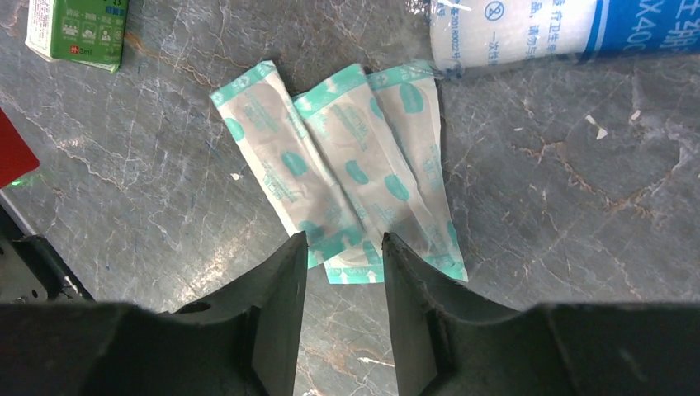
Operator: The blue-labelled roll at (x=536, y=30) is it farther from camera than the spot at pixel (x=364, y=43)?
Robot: No
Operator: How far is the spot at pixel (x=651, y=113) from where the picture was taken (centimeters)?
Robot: 11.2 cm
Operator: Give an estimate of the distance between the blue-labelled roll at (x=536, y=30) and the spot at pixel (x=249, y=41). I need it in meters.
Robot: 0.115 m
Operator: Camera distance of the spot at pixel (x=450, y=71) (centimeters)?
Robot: 11.3 cm
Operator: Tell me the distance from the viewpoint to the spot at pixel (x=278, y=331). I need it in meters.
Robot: 0.085 m
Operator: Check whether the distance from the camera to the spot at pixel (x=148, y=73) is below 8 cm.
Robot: No
